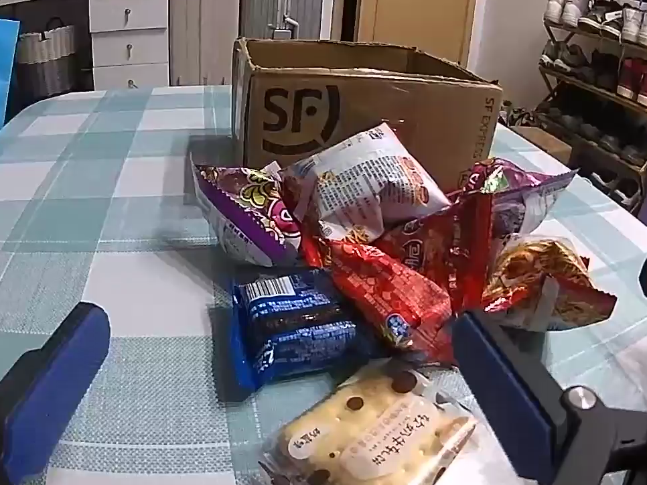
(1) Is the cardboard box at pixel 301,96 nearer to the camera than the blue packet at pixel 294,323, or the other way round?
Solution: The blue packet, I think.
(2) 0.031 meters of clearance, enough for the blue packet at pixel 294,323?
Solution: No
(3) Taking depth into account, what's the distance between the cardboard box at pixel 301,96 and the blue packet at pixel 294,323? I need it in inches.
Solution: Approximately 7.6 inches.
